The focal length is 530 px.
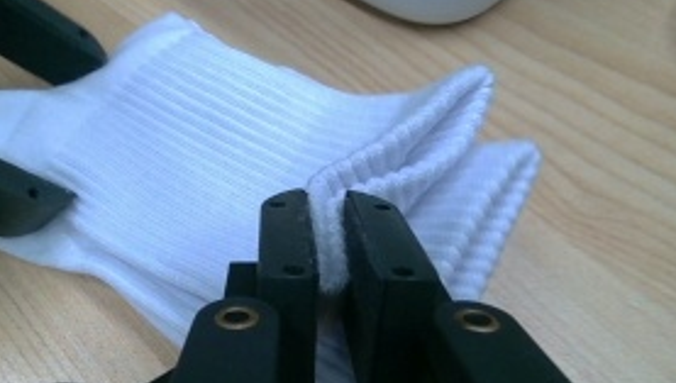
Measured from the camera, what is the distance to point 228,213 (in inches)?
5.74

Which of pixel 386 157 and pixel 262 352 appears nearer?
pixel 262 352

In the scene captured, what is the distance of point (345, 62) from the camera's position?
193 mm

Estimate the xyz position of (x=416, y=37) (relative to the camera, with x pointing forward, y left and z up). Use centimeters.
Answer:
(20.0, -2.8, 5.6)

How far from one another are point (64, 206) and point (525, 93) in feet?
0.492

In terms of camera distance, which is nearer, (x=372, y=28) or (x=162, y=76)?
(x=162, y=76)

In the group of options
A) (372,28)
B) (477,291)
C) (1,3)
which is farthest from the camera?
(372,28)

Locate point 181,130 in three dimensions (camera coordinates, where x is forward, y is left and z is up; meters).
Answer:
(0.162, 0.049, 0.019)

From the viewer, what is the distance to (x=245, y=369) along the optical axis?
2.30 inches

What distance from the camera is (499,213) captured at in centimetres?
14.6

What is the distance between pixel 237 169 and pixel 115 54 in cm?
6.2

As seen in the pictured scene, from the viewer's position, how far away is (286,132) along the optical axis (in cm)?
16.4

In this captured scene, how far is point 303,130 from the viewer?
16.5 cm

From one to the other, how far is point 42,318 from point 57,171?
0.144 feet

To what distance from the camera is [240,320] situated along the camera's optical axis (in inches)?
2.75

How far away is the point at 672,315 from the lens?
14.8cm

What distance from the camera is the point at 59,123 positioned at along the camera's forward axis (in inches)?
6.26

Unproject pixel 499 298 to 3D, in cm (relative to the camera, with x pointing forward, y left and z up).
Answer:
(14.2, -4.1, -2.8)

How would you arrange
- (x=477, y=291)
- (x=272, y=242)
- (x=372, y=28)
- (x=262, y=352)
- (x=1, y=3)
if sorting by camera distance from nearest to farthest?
(x=262, y=352)
(x=272, y=242)
(x=477, y=291)
(x=1, y=3)
(x=372, y=28)

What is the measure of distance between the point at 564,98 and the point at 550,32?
0.104 ft

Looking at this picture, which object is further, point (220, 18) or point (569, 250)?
point (220, 18)

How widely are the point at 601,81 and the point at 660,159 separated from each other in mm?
34
